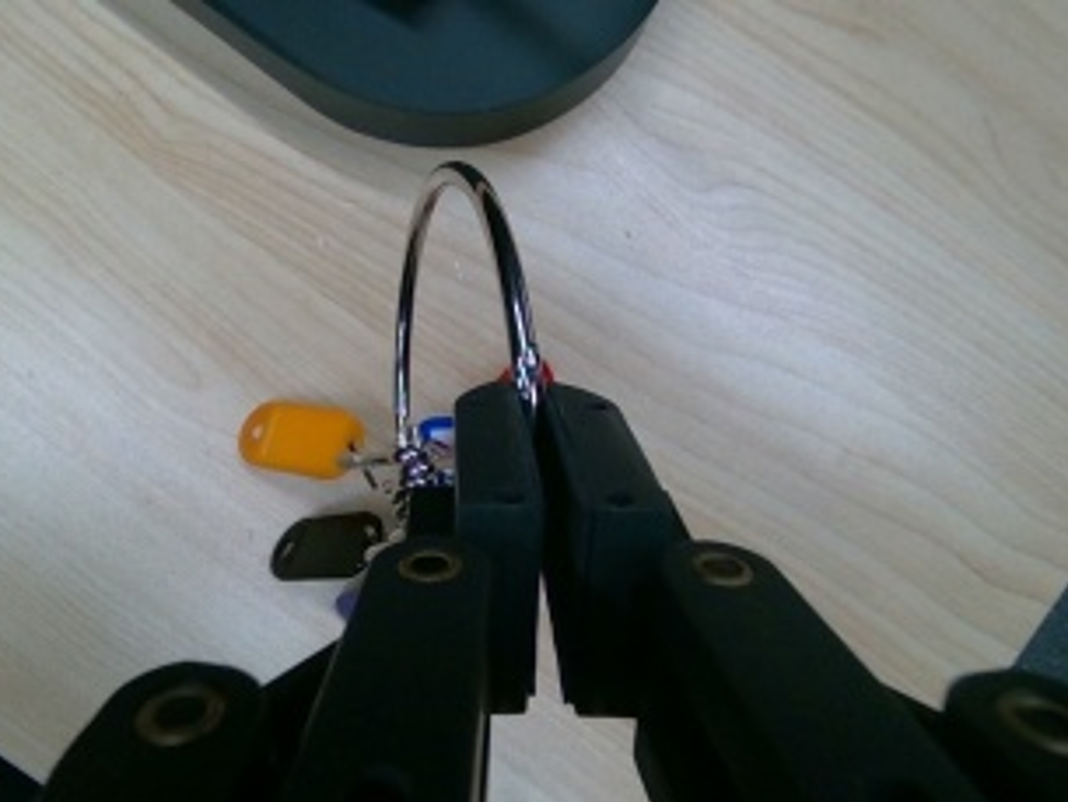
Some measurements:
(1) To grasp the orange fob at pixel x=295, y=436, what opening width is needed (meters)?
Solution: 0.023 meters
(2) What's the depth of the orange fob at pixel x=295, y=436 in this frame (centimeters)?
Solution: 23.5 centimeters
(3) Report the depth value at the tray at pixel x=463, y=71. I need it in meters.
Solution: 0.248 meters
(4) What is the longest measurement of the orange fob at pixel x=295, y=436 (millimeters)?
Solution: 36 millimeters
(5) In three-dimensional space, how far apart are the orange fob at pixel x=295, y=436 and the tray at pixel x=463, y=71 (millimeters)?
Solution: 130 millimeters
